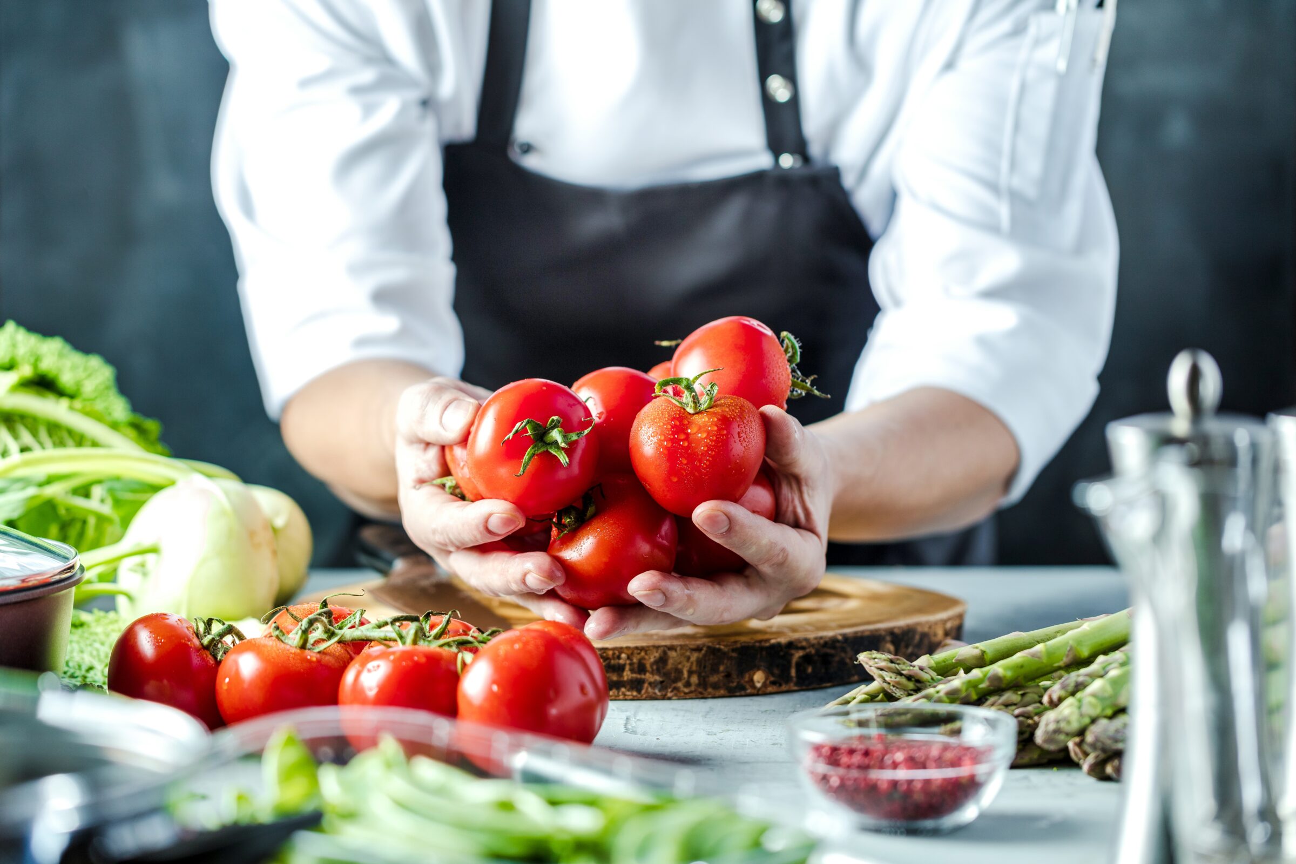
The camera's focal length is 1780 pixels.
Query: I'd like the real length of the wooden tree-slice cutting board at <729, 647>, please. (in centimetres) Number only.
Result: 36
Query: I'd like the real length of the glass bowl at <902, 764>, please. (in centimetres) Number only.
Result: 9
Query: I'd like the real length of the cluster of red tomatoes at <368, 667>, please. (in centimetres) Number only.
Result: 23
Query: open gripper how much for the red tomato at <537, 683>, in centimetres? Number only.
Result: 7
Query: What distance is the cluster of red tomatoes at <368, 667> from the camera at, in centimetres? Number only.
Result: 80
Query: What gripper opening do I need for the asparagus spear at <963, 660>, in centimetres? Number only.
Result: 1
